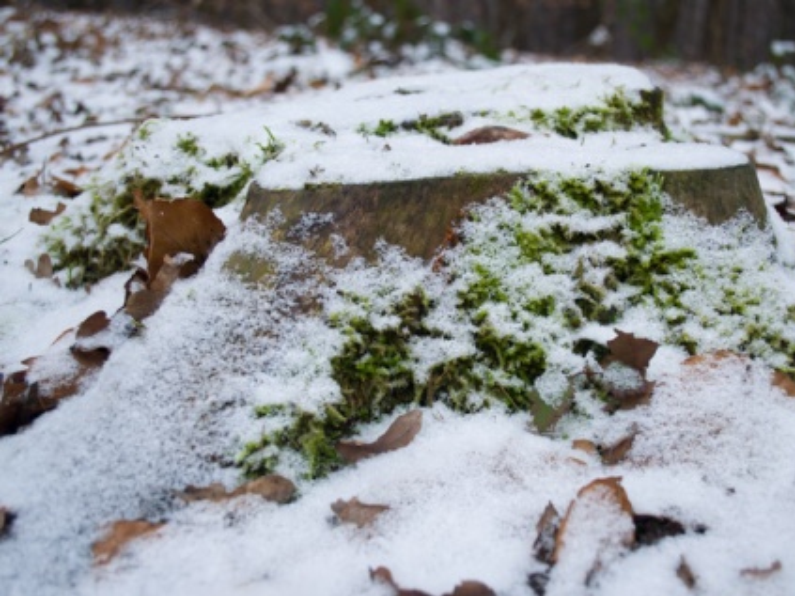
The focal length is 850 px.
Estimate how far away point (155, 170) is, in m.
0.779
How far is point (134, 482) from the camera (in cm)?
56.3
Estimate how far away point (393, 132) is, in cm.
77.3
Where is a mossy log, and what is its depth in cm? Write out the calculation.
Pixel: (446, 205)
Opposite edges: (243, 217), (758, 187)
Apparent size = sqrt((758 - 243)**2 + (217 - 187)**2) = 516 px
Actual size ~ 40.0 cm
Depth = focal length * actual size / apparent size = 850 * 40.0 / 516 = 65.9 cm
